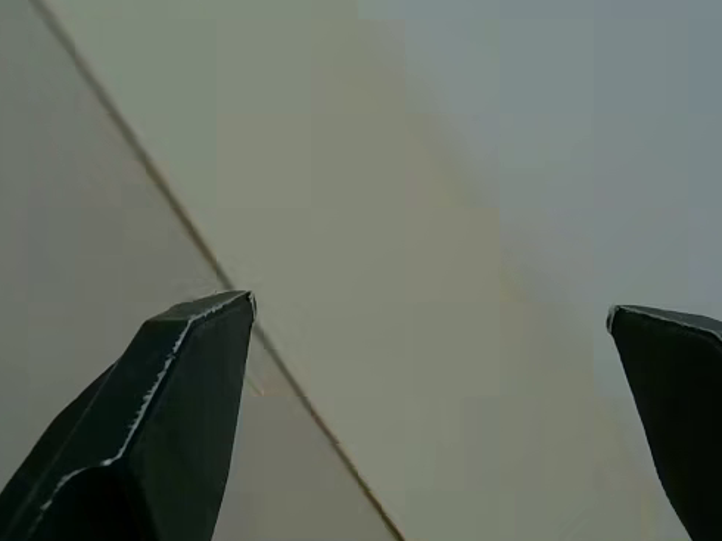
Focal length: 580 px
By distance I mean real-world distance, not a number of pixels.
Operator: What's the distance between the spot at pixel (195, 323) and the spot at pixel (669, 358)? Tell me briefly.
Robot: It comes to 0.065 m.
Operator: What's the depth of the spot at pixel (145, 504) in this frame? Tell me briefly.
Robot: About 0.059 m.
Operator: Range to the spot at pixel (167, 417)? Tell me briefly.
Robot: Around 0.065 m.
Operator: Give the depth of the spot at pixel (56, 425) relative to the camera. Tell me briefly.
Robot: The camera is 0.064 m from the spot at pixel (56, 425).
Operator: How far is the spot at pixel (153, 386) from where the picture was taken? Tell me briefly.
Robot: About 0.065 m.
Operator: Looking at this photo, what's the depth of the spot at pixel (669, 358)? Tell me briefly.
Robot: I'd say 0.079 m.
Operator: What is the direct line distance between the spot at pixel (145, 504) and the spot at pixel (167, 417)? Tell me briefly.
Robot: Close to 0.009 m.
